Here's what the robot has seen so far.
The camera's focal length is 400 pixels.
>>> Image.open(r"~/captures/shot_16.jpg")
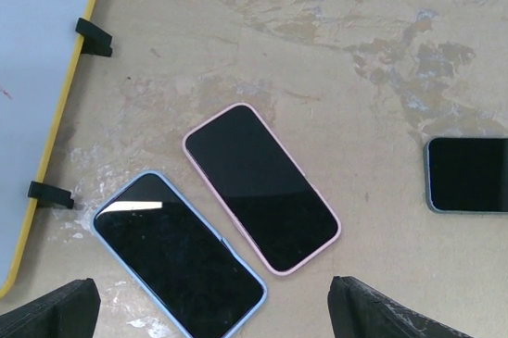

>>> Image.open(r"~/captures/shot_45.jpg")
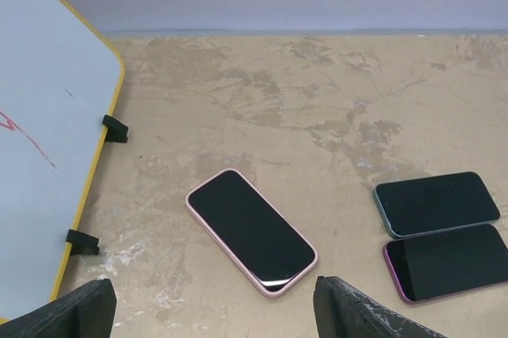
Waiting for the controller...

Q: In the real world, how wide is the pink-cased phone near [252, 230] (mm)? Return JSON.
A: {"result_mm": 75}
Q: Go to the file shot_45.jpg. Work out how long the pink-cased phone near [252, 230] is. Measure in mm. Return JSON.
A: {"result_mm": 151}
